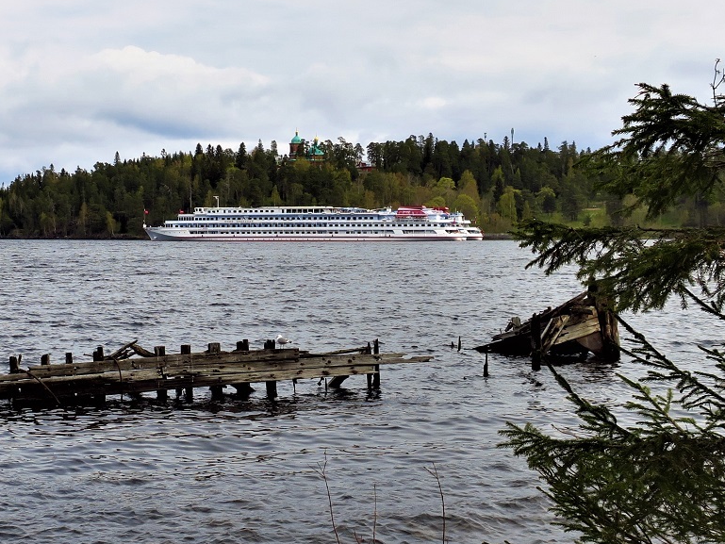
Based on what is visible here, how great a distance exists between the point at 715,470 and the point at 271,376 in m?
17.2

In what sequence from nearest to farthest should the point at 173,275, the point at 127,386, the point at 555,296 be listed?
the point at 127,386, the point at 555,296, the point at 173,275

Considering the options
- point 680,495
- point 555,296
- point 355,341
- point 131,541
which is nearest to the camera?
point 680,495

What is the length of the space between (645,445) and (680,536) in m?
0.57

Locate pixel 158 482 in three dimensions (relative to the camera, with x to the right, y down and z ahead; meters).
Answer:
(-3.63, 3.75, 13.70)

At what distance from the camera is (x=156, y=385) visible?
19398 millimetres

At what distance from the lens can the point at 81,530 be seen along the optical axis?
1138 centimetres

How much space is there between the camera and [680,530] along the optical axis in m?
4.09

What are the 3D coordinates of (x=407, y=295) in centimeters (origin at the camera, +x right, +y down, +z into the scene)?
(299, 159, 5349)

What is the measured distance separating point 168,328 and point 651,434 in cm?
3278

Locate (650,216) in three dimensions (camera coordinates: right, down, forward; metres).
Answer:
(1.59, -0.31, 4.50)

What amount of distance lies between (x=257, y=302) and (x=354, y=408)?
92.2 feet

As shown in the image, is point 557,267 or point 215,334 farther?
point 215,334

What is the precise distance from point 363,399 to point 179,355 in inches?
202

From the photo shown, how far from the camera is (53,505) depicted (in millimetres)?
12384

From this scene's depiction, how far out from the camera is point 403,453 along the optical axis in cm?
1590

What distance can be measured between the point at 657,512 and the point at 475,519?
8640mm

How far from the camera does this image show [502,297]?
54.3m

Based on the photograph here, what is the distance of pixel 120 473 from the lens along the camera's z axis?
14.1 metres

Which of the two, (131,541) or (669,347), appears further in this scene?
(669,347)

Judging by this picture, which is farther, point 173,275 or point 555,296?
point 173,275

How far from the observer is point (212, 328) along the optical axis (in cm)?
3534

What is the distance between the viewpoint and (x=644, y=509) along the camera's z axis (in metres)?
4.04
